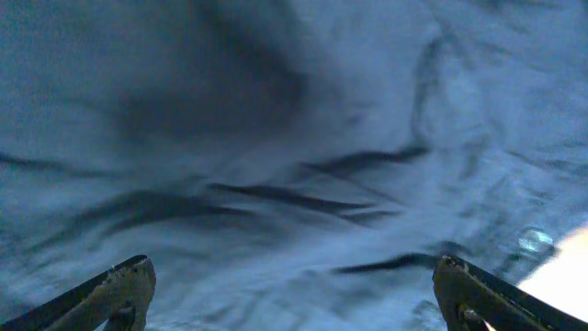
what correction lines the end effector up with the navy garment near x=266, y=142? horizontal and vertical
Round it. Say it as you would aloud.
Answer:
left by two centimetres; up by zero centimetres
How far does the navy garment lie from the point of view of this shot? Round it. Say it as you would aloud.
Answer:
nineteen centimetres
